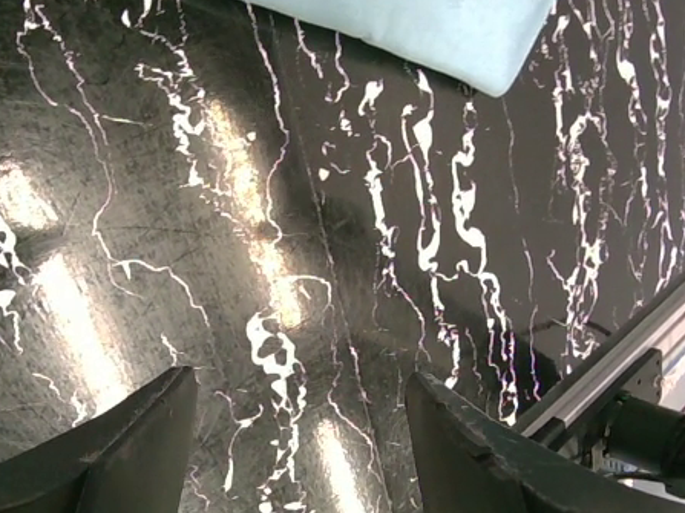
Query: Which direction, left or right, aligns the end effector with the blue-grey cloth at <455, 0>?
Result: Right
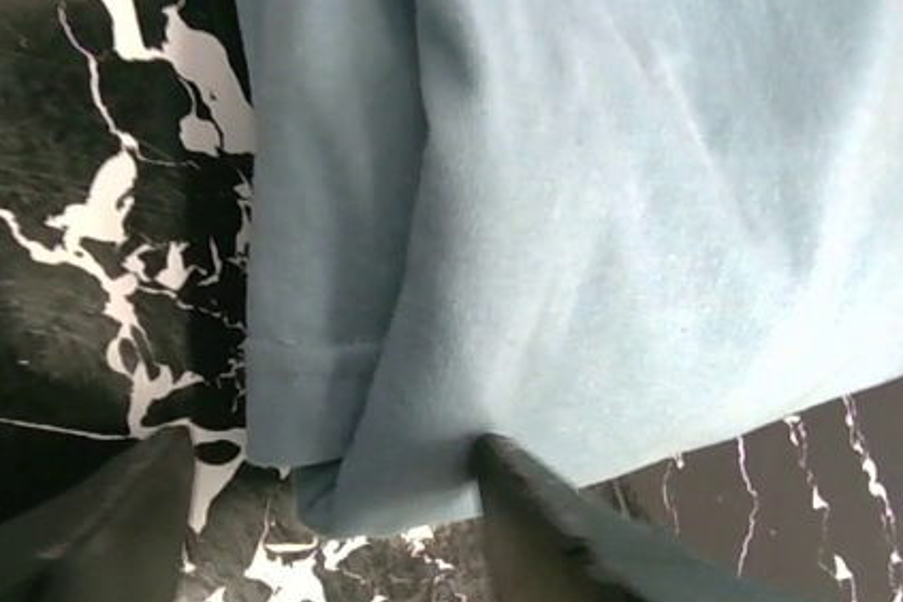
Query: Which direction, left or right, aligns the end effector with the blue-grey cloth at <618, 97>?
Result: Right
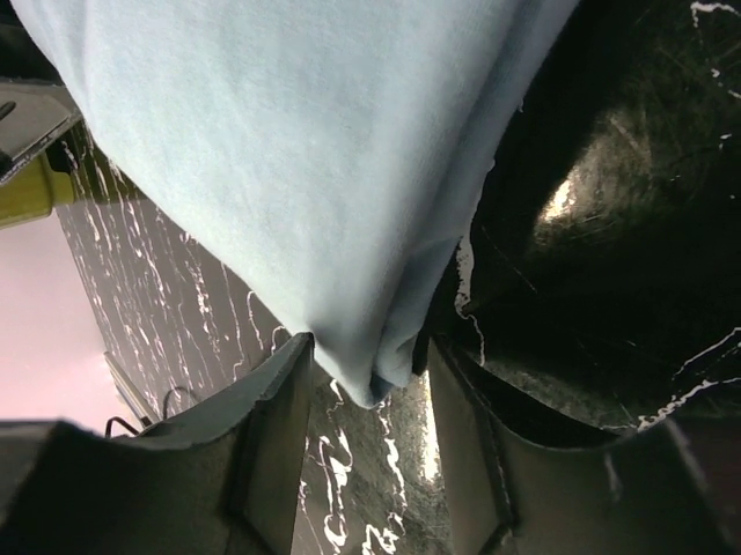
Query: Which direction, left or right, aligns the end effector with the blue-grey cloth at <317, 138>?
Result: Left
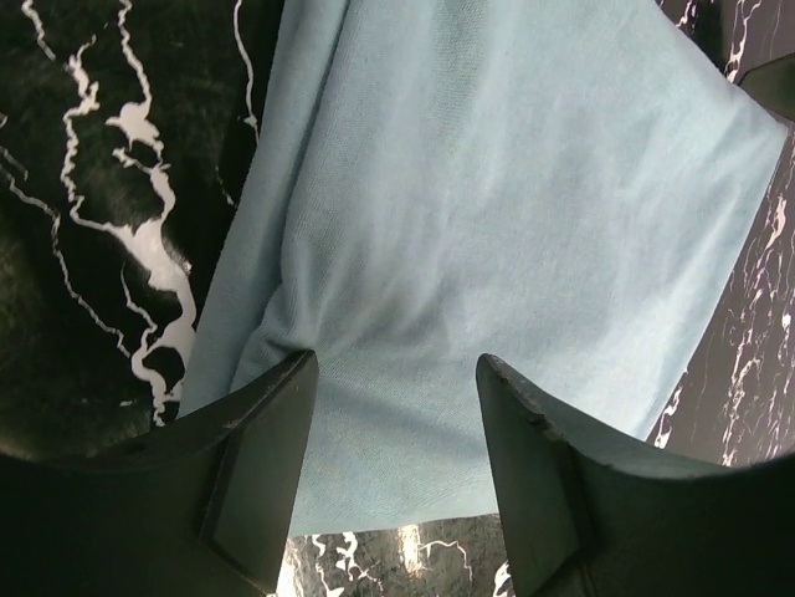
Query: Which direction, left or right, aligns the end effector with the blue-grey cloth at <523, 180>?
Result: Right
